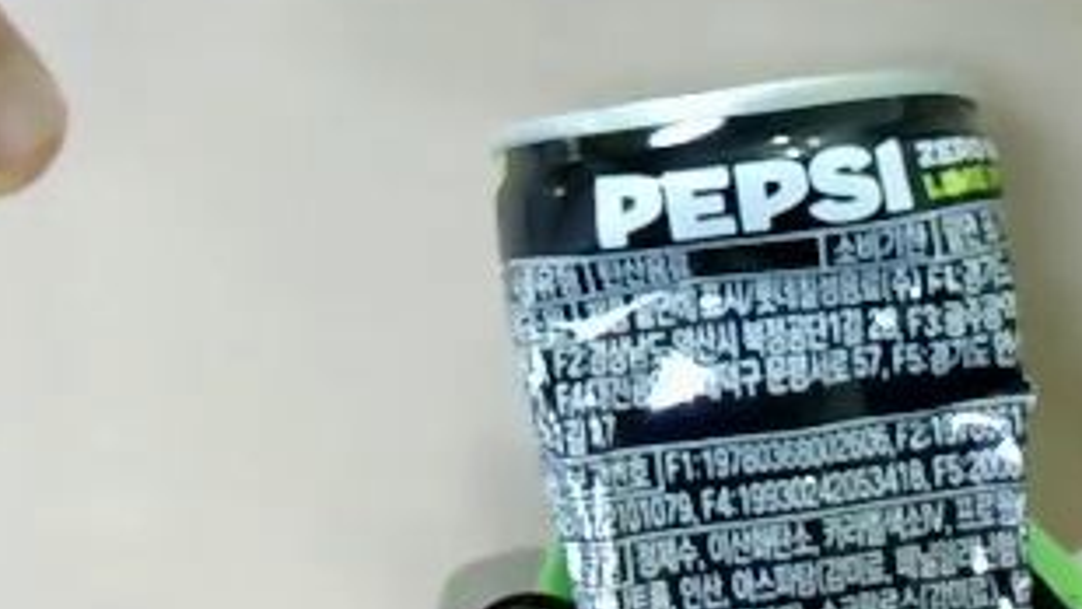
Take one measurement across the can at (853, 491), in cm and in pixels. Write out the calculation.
Actual span ≈ 4.0 cm
Opposite edges: (560, 532), (1022, 468)
Span in the image = √((1022 − 560)² + (532 − 468)²) = 466 px
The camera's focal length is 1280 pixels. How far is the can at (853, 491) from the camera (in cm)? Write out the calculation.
Depth = focal length × actual span / span in the image = 1280 × 4.0 / 466 = 11.0 cm
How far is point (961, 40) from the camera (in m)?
0.150
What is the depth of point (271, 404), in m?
0.175
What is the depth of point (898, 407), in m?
0.106
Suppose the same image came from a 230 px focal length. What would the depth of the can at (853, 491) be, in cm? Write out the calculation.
Depth = focal length × actual span / span in the image = 230 × 4.0 / 466 = 2.0 cm
